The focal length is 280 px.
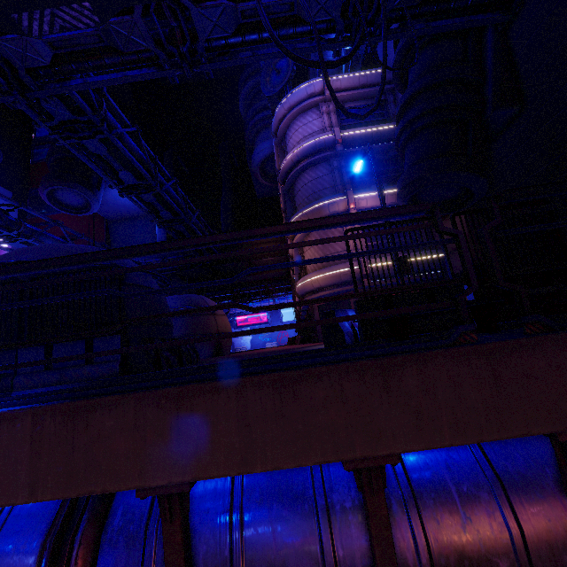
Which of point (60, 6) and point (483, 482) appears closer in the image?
point (483, 482)

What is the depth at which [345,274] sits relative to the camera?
17.5 m

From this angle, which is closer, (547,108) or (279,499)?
(279,499)

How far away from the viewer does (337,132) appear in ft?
62.9

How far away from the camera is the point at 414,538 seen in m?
2.18

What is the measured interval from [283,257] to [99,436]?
31407mm

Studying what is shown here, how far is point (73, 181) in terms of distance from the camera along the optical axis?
3175 cm

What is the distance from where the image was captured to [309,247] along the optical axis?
20.5 meters

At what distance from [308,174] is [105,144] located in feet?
41.1

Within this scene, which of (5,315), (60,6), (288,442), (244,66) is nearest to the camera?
(288,442)

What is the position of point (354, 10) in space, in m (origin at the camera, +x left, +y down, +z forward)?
(-1.97, -7.55, 7.84)

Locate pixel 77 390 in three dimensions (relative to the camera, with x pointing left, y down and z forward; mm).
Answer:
(1733, 898, 2385)

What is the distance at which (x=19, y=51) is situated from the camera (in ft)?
23.9

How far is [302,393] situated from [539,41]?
1103 cm

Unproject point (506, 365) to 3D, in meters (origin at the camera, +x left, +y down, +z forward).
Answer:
(-1.64, 0.60, 2.09)

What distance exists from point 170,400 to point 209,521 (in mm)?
1126

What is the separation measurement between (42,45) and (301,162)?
15.4 metres

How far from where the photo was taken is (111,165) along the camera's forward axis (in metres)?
16.0

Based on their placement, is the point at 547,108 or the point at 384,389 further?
the point at 547,108

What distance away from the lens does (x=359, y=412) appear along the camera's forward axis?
2072 mm

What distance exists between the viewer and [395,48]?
1125 cm

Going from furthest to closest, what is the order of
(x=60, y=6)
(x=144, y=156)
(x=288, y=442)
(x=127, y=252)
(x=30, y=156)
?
(x=30, y=156), (x=144, y=156), (x=60, y=6), (x=127, y=252), (x=288, y=442)

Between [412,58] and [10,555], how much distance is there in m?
14.7
